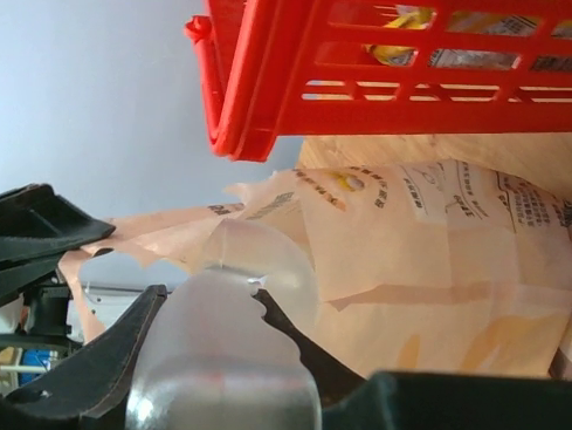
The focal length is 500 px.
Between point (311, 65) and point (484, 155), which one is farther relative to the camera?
point (484, 155)

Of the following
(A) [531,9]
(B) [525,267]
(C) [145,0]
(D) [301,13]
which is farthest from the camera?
(C) [145,0]

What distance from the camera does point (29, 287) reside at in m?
0.331

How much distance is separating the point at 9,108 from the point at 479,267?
0.752m

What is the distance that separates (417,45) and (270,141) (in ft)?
0.227

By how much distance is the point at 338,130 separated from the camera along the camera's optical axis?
9.13 inches

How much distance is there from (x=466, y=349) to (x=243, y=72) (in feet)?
0.569

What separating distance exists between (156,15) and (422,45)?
2.013 feet

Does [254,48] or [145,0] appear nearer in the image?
[254,48]

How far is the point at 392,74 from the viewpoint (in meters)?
0.220

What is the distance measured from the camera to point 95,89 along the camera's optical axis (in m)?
0.768

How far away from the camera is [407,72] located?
222mm

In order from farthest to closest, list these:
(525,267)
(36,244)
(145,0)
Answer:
(145,0)
(36,244)
(525,267)

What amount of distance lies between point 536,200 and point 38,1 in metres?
0.688

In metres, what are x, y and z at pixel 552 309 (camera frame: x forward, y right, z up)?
(0.279, 0.134, -0.049)

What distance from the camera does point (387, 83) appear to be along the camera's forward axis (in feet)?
0.752

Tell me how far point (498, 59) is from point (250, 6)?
0.387 ft

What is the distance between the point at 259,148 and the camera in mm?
216

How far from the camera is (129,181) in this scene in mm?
872

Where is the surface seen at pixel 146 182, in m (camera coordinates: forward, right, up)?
(0.883, -0.252, 0.059)

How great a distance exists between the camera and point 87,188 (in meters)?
0.860

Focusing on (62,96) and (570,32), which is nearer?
(570,32)

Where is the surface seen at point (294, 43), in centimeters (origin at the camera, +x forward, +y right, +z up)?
(18.8, 0.2, 6.2)
